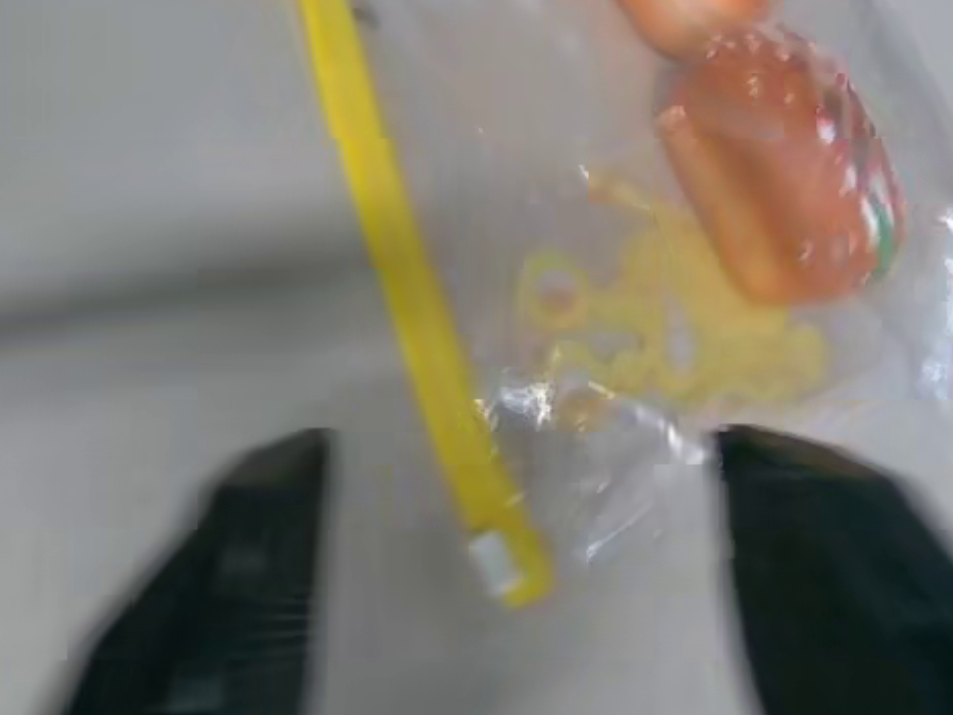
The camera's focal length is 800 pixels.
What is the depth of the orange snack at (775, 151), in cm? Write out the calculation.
True size ≈ 8.1 cm
Edge pixels: (718, 39), (848, 293)
Apparent size = √((848 - 718)² + (293 - 39)²) = 285 px
Depth = focal length × true size / apparent size = 800 × 8.1 / 285 = 22.7 cm
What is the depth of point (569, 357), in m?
0.181
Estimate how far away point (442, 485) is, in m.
0.153
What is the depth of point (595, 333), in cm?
18.8
